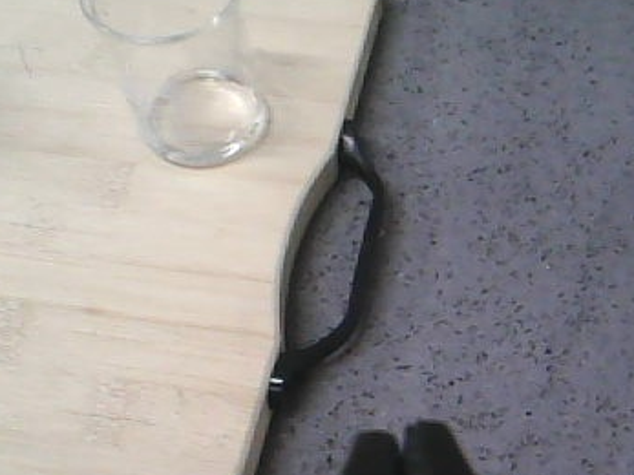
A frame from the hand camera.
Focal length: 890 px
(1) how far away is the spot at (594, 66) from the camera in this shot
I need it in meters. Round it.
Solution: 0.36 m.
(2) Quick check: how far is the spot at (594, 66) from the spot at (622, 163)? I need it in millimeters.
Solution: 53 mm.
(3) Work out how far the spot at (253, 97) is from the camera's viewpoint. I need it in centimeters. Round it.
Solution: 32 cm.
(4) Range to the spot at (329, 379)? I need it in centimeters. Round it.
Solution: 28 cm.
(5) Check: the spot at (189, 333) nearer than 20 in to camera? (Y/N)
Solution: Y.
